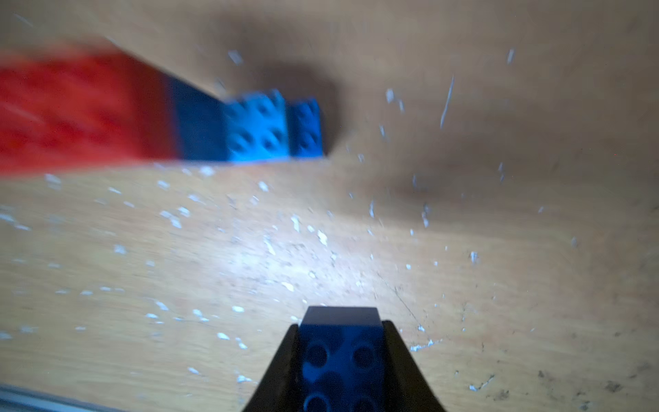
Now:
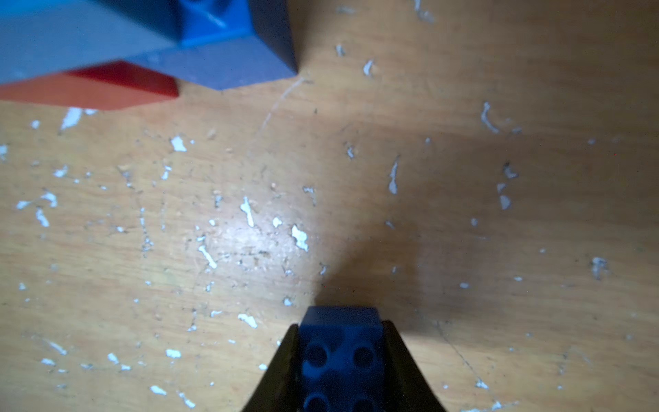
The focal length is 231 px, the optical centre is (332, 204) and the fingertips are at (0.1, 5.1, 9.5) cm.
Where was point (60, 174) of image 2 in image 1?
[193, 197]
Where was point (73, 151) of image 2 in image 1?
[203, 186]
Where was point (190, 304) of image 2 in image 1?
[254, 275]
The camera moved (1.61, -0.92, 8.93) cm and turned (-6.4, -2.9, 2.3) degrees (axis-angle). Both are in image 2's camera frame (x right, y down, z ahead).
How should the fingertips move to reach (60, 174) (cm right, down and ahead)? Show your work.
Same point in image 1: (193, 197)
Lens distortion: small
Without the rotation = (193, 197) rotated by (6.4, 2.9, -2.3) degrees = (207, 177)
Disparity in x = 207 − 60 = 147 px
Pixels from centre = 207 − 332 = -125 px
Depth = (focal length × move right − pixels from centre × move ahead) / disparity = (231 × 1.61 − (-125) × 8.93) / 147 = (371.91 − (-1116.25)) / 147 = 1488.16 / 147 = 10.1 cm
Right of the camera = (x − centre x) × depth / focal length = (60 − 332) × 10.1 / 231 = -11.9 cm
Down from the camera = (y − centre y) × depth / focal length = (174 − 204) × 10.1 / 231 = -1.3 cm
From the fingertips = (right, down, depth) − fingertips = (-11.9, -1.3, 10.1) − (0.1, 5.1, 9.5) = (-12.0, -6.4, 0.6) cm
If I closed now, would that point be between the fingertips? no
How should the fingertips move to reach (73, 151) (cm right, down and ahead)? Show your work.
Same point in image 1: (203, 186)
Lens distortion: small
Without the rotation = (203, 186) rotated by (6.4, 2.9, -2.3) degrees = (215, 165)
Disparity in x = 215 − 73 = 142 px
Pixels from centre = 215 − 332 = -117 px
Depth = (focal length × move right − pixels from centre × move ahead) / disparity = (231 × 1.61 − (-117) × 8.93) / 142 = (371.91 − (-1044.81)) / 142 = 1416.72 / 142 = 10.0 cm
Right of the camera ≈ -11.3 cm
Down from the camera ≈ -2.1 cm
From the fingertips = (right, down, depth) − fingertips = (-11.3, -2.1, 10.0) − (0.1, 5.1, 9.5) = (-11.4, -7.2, 0.5) cm
If I closed now, would that point be between the fingertips? no
